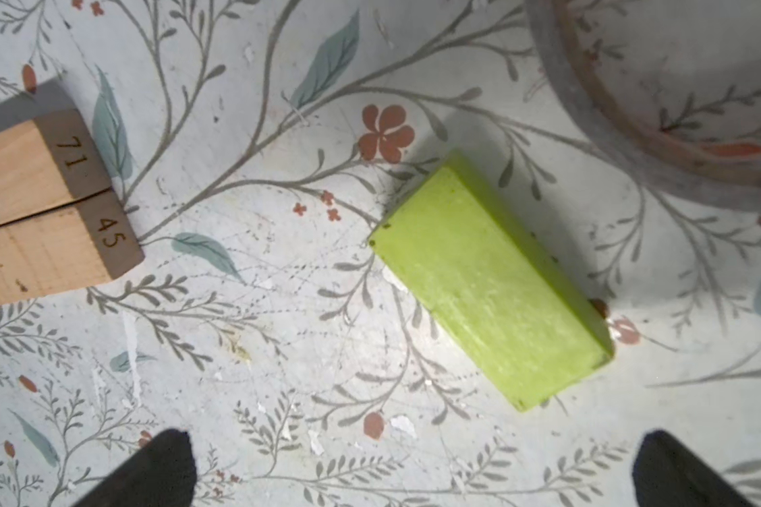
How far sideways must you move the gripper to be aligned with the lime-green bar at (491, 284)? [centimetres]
Right: 2 centimetres

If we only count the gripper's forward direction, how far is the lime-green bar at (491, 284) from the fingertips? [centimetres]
Approx. 3 centimetres

